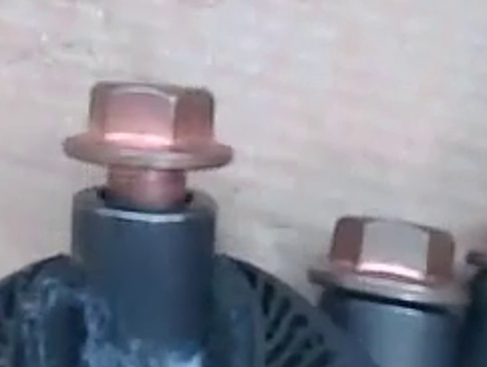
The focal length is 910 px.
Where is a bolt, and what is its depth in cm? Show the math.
Location: (387, 259)
Edge pixels: (330, 247), (452, 270)
Apparent span = √((452 - 330)² + (270 - 247)²) = 124 px
Physical span ≈ 1.7 cm
Depth = focal length · physical span / apparent span = 910 · 1.7 / 124 = 12.5 cm
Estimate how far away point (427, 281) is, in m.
0.122
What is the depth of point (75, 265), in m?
0.114
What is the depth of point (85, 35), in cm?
15.6
